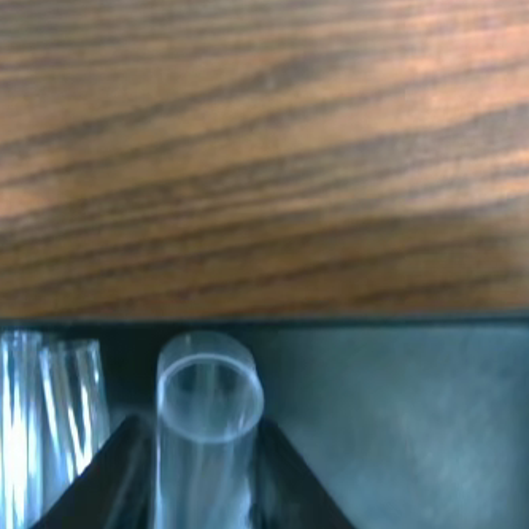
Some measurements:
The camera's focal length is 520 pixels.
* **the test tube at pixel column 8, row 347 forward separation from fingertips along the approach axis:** 3.9 cm
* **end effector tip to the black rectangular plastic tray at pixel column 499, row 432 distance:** 9.6 cm
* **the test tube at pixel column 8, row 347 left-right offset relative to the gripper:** 5.5 cm to the left
